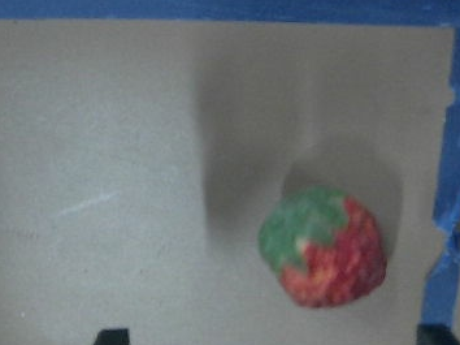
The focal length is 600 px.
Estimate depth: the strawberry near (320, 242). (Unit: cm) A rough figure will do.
15
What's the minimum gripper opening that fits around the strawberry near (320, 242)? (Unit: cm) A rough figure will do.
3
